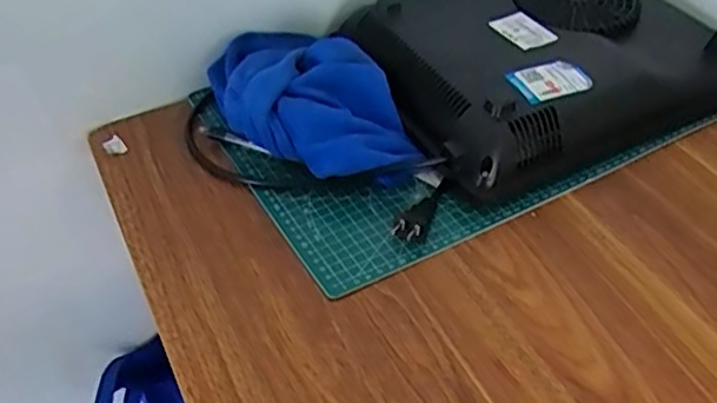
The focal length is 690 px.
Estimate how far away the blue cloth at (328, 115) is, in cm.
60.7
